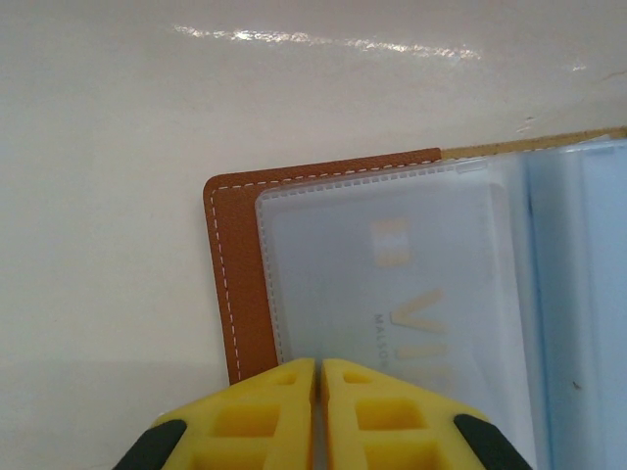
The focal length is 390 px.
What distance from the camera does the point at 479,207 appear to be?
0.089 metres

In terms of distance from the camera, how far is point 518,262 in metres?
0.091

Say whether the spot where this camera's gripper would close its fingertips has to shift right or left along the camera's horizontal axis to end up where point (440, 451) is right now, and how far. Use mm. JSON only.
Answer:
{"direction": "right", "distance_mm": 17}

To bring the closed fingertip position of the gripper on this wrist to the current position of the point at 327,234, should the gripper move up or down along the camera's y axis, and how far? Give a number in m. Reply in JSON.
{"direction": "up", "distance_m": 0.035}

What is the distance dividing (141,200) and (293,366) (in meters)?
0.057

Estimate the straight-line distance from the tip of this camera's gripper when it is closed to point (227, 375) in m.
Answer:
0.024

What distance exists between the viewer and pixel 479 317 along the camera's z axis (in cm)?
9.0

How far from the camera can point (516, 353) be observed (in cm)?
9.1

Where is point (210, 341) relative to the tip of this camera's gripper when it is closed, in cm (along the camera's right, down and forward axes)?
(-2.8, -0.7, 0.5)

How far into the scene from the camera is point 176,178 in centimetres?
9.9

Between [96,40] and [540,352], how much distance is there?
13.6 cm

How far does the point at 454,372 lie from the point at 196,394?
0.211ft

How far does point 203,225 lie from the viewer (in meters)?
0.099

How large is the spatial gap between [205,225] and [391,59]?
0.065 metres

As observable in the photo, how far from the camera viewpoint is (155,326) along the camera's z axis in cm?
9.9

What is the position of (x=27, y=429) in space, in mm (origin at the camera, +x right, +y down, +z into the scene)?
(-73, 50, 98)

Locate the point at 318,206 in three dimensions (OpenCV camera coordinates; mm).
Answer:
(1, -7, 89)

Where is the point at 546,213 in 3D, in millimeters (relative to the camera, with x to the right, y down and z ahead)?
(53, -5, 88)

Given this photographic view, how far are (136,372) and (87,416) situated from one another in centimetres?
1.7

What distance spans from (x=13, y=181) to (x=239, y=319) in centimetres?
6.9

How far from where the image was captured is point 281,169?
0.316 feet

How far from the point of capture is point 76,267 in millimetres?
98
